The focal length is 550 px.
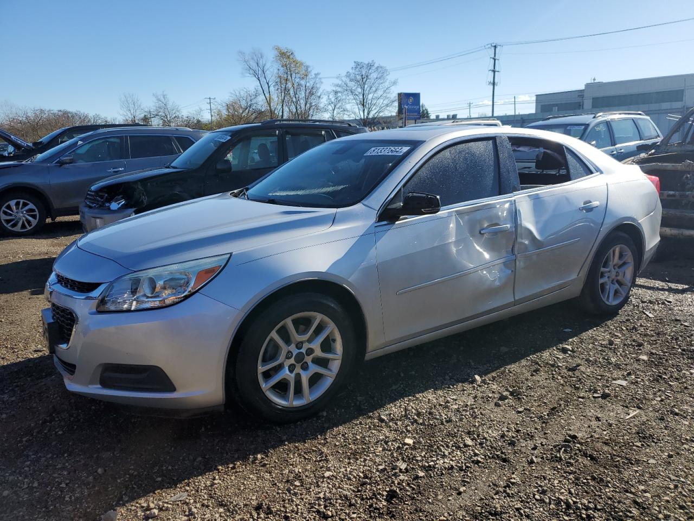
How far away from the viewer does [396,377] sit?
12.6 ft

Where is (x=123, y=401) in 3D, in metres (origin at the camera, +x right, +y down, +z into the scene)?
(-1.18, 0.74, 2.91)

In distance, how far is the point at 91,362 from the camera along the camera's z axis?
9.52 feet

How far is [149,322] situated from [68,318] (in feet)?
2.00

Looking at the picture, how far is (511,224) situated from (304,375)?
6.20ft

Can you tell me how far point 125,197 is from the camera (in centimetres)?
691

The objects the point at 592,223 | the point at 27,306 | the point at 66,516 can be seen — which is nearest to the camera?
the point at 66,516

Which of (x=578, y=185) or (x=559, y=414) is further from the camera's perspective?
(x=578, y=185)

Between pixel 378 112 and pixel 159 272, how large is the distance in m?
55.4

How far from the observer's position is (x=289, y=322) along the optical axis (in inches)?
121

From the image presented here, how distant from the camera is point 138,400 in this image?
2883mm

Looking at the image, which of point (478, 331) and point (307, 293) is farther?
point (478, 331)

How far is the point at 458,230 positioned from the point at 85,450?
2.61 m

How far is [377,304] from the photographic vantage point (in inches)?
133

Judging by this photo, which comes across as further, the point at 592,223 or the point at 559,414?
the point at 592,223

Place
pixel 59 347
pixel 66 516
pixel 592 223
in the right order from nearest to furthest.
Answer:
pixel 66 516
pixel 59 347
pixel 592 223

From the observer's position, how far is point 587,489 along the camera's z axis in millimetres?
2600

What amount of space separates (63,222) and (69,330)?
31.6ft

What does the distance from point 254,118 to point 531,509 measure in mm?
44125

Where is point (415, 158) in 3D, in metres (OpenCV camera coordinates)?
(0.46, -0.69, 3.75)

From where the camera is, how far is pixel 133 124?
1387cm

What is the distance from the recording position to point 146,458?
292 cm

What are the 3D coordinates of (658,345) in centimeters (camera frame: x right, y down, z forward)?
(243, 67, 431)
